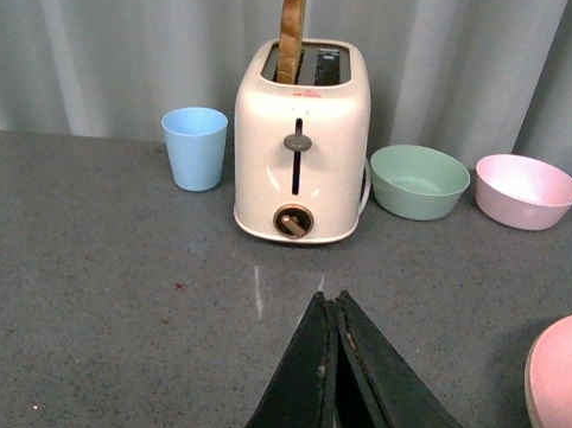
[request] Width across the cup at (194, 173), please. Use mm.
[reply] 65 mm
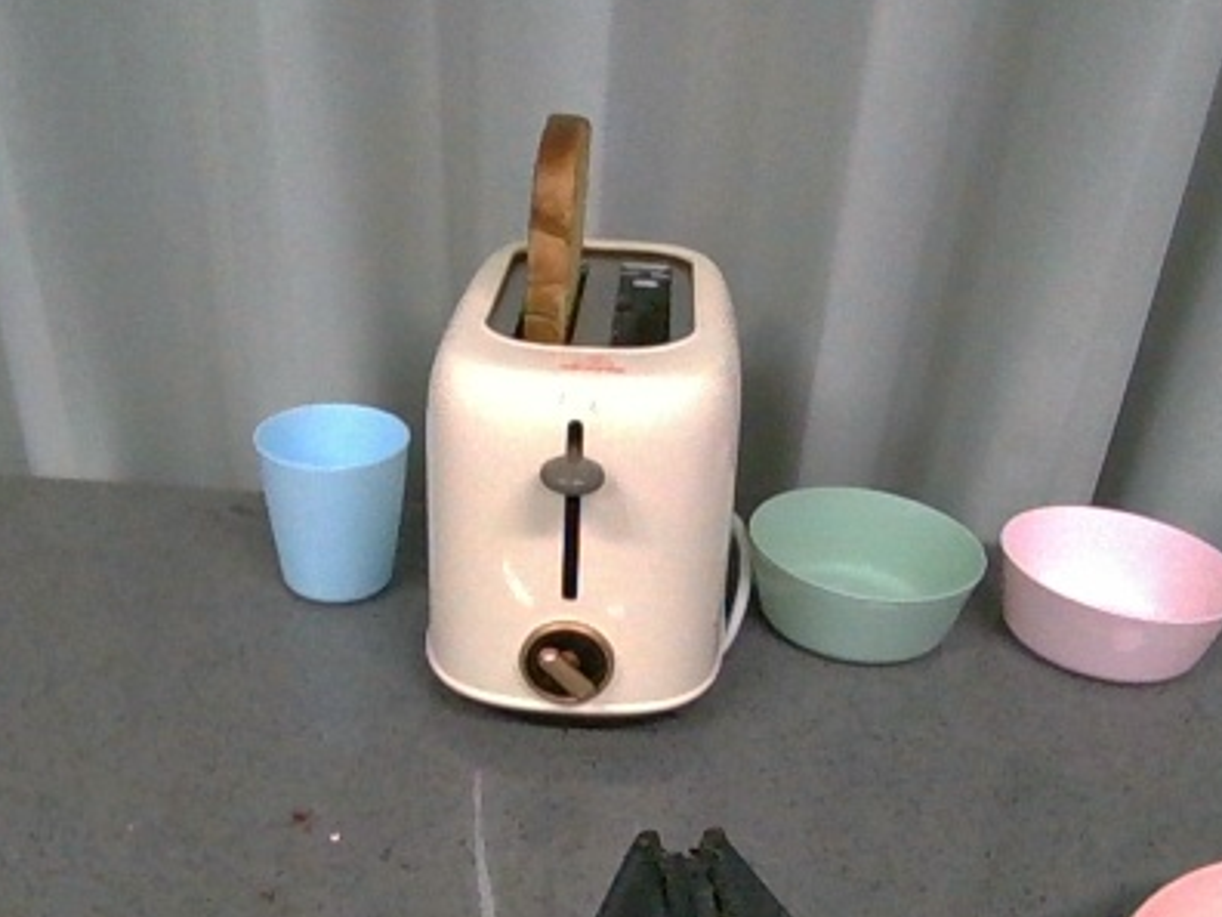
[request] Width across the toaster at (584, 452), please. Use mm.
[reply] 124 mm
